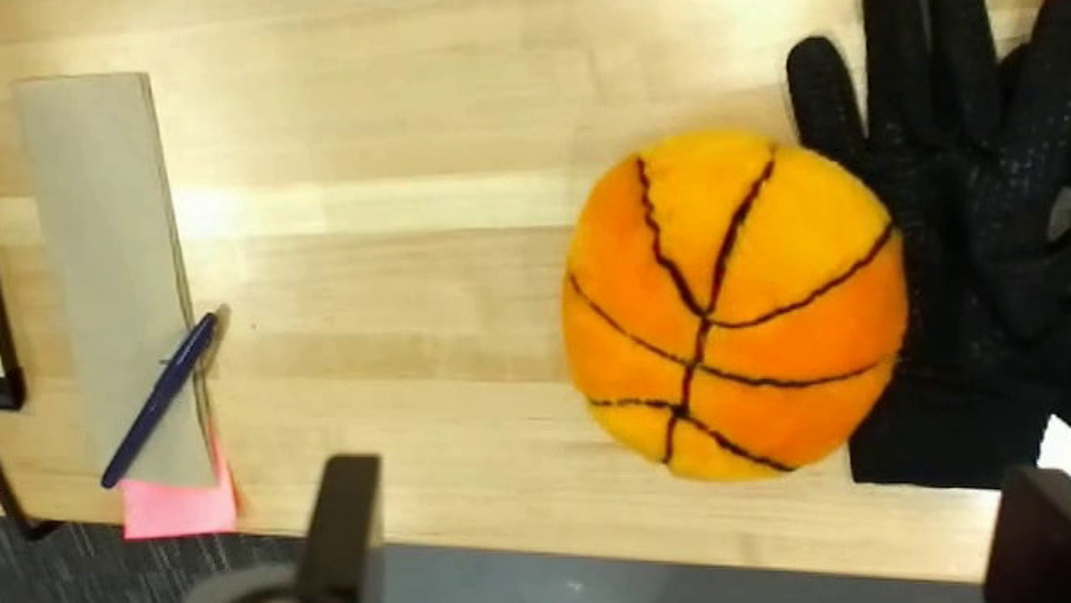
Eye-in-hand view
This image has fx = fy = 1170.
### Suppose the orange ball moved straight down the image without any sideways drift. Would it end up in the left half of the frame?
no

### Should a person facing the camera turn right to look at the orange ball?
no

